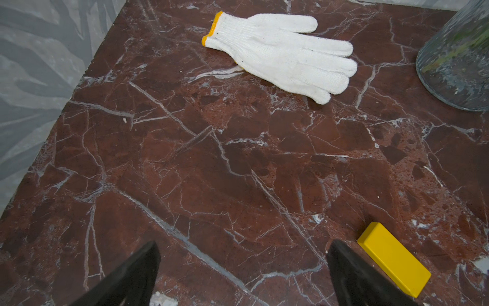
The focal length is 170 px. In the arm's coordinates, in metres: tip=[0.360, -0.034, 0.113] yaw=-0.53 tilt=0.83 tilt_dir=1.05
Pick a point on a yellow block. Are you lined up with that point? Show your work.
Yellow block: pixel (398, 263)
Where the gripper would land if lowered straight down: (244, 235)
Gap right in the image ≈ 0.152 m
Gap up in the image ≈ -0.024 m
Image right, in the arm's axes = (cos(yaw), sin(yaw)) = (cos(-0.53), sin(-0.53)) = (0.863, -0.506)
Image up, in the arm's axes = (-sin(yaw), cos(yaw)) = (0.506, 0.863)
Move = gap right × image right + gap up × image up = 0.152 × (0.863, -0.506) + (-0.024) × (0.506, 0.863) = (0.119, -0.098) m
Target = tip + move = (0.360, -0.034) + (0.119, -0.098) = (0.479, -0.132) m
Length of the move = √(0.119² + (-0.098)²) = 0.154 m
Lined up (within 0.02 m)? 0.154 ≥ 0.02, so no
